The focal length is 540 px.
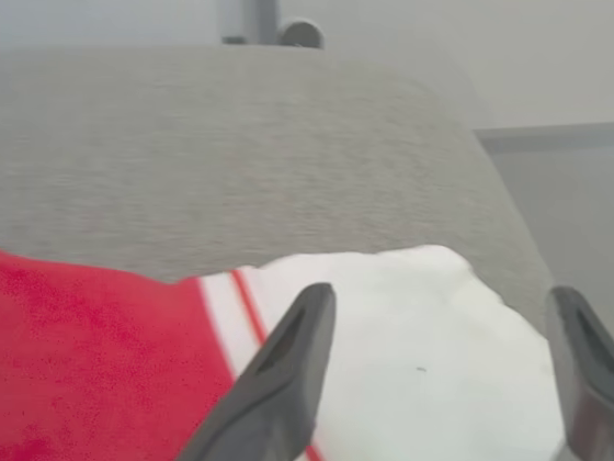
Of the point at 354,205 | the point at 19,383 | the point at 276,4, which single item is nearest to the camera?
the point at 19,383

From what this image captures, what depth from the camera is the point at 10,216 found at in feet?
0.80

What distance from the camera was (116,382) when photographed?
0.636 ft

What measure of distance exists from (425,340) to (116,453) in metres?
0.11

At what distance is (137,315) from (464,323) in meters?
0.12

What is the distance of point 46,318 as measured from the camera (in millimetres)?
207

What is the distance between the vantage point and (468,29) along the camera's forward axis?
22.51 inches

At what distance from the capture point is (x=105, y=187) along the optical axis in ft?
0.84

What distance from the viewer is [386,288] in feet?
0.72

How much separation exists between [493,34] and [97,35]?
1.275ft

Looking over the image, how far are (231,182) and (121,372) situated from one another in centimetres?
10.0

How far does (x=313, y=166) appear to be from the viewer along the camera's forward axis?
0.27 metres

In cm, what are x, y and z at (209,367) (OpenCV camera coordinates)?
(-3.2, 4.7, 19.5)

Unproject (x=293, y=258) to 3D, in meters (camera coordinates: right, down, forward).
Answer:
(-0.005, 0.011, 0.228)

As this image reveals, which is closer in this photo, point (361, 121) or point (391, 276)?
point (391, 276)

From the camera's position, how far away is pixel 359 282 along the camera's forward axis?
0.22 metres

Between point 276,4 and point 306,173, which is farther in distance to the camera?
point 276,4

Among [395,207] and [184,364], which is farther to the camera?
[395,207]

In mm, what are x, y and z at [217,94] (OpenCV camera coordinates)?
(-46, -73, 313)

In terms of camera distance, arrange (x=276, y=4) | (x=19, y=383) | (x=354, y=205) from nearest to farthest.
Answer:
(x=19, y=383), (x=354, y=205), (x=276, y=4)

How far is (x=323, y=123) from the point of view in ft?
0.98

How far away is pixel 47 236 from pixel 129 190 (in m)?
0.04

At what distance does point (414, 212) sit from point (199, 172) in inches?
3.95
